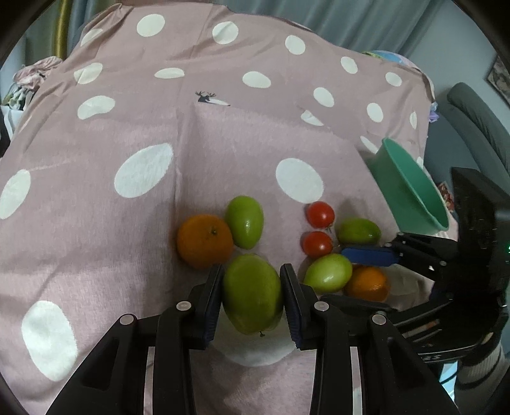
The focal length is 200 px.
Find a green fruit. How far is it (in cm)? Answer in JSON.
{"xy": [252, 289], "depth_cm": 9.5}
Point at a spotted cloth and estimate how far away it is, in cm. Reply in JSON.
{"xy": [176, 110], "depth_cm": 21.6}
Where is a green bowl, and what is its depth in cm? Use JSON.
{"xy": [413, 199], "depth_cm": 20.8}
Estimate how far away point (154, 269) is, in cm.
11.5
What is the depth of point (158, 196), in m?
0.14
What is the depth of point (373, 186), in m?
0.26
